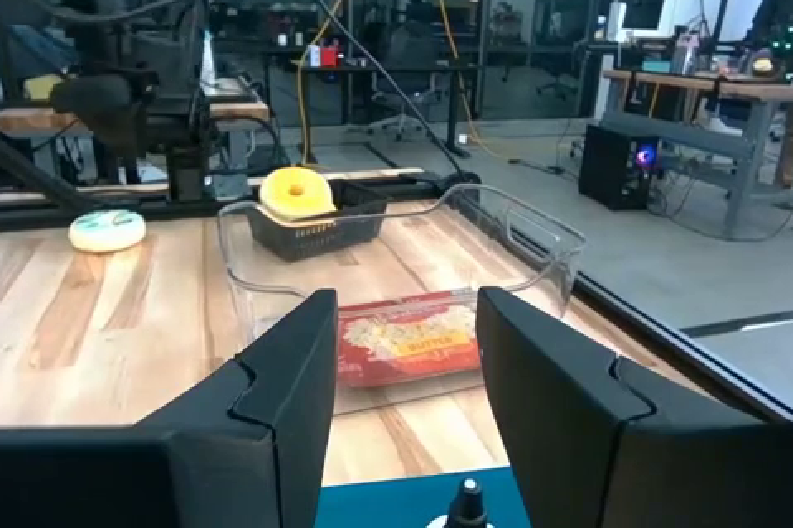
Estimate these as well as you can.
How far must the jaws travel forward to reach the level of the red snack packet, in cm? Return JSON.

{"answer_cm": 26.0}

